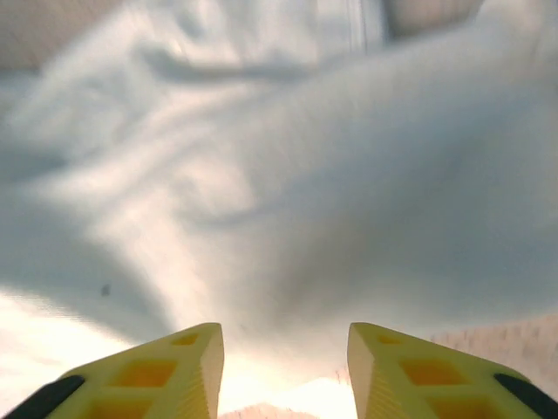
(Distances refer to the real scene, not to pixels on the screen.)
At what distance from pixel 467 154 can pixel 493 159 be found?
0.011m

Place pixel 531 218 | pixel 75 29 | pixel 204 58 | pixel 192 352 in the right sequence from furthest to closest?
pixel 75 29 > pixel 204 58 > pixel 531 218 > pixel 192 352

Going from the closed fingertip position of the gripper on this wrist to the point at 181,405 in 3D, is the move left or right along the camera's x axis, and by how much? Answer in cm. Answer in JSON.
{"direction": "left", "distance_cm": 1.9}

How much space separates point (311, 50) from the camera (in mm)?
178

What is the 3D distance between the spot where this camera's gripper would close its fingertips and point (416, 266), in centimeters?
8.9

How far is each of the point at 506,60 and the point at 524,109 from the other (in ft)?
0.077

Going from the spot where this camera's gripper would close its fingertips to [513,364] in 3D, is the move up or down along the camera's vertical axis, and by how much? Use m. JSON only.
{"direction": "down", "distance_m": 0.029}

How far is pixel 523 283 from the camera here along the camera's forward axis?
0.468ft

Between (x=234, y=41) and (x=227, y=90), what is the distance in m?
0.031

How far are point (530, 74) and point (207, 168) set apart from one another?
145 millimetres

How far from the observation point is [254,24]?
17.8cm

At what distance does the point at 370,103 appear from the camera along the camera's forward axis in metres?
0.160

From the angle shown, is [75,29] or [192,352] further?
[75,29]

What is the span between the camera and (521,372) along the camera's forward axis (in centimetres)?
14.1

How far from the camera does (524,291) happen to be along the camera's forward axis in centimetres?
14.2

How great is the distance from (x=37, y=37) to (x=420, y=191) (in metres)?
0.327

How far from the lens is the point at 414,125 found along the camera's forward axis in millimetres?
157

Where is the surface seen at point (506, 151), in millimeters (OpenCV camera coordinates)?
(99, -27, 147)

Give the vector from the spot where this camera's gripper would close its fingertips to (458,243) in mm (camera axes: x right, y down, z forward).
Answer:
(78, -21, 59)

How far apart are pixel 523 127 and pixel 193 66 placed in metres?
0.166

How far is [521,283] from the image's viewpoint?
0.143m

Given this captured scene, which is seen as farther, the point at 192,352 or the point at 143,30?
the point at 143,30

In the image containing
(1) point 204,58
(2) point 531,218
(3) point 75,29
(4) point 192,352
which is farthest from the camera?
(3) point 75,29

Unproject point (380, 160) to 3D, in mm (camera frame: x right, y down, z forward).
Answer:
(46, -24, 157)

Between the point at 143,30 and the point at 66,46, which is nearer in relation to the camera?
the point at 143,30

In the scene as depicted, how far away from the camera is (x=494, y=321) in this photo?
0.478 ft

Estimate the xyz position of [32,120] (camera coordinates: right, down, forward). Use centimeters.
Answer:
(-17.9, -6.7, 24.4)
